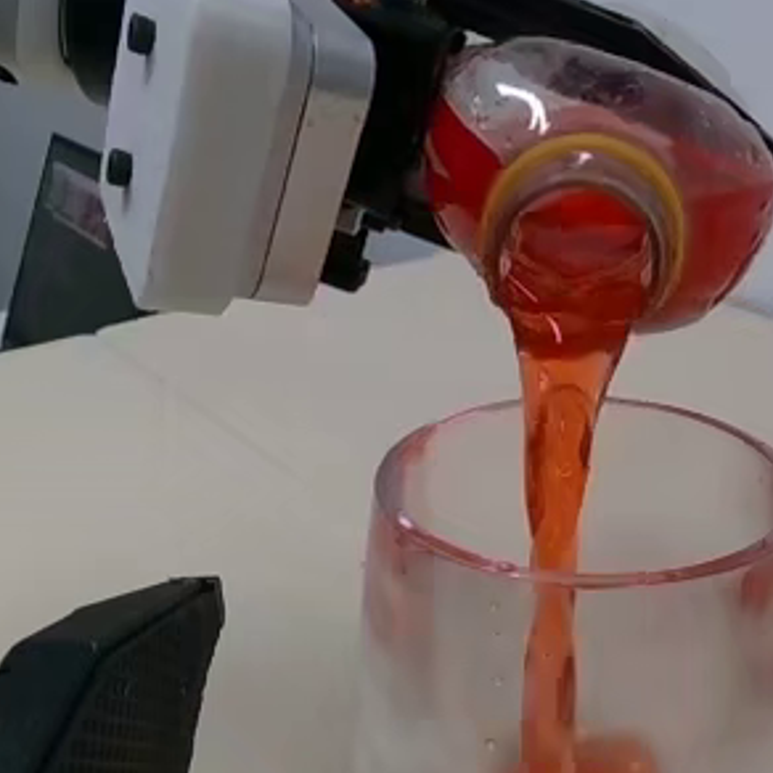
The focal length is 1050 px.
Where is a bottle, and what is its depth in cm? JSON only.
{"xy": [610, 191], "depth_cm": 15.6}
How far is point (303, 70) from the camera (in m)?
0.142
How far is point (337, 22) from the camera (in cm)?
14.8
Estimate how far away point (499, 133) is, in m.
0.159
